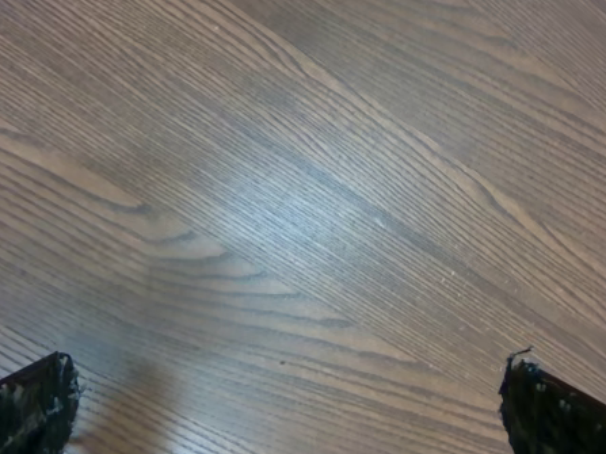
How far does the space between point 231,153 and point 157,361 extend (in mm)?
161

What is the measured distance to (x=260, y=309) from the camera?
336 millimetres

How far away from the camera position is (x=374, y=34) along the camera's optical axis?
0.355 meters

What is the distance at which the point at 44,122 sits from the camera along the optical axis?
0.299 meters

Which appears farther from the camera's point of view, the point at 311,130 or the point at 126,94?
the point at 311,130

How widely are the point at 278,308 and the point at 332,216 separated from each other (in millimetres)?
83

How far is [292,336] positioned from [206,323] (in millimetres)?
66

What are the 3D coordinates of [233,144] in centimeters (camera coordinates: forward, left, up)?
(32.9, 5.2, 6.2)

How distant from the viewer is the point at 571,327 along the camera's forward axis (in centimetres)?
40.5

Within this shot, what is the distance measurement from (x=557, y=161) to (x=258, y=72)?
27.8cm

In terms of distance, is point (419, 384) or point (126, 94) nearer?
point (126, 94)

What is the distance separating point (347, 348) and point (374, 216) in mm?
109

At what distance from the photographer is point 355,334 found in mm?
355

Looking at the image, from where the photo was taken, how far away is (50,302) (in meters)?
0.301

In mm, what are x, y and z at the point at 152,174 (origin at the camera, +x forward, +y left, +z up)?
(316, 109, 38)

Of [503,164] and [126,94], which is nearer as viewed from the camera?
[126,94]

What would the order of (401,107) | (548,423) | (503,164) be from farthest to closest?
(503,164) > (401,107) > (548,423)

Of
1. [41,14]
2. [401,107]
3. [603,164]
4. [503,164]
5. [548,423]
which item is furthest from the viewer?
[603,164]

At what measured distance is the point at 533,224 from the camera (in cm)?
39.3

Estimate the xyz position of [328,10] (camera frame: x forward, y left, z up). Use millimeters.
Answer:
(346, -20, 171)

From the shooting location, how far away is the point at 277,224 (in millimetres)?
338

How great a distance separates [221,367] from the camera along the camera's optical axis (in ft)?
1.082

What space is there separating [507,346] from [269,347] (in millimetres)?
213
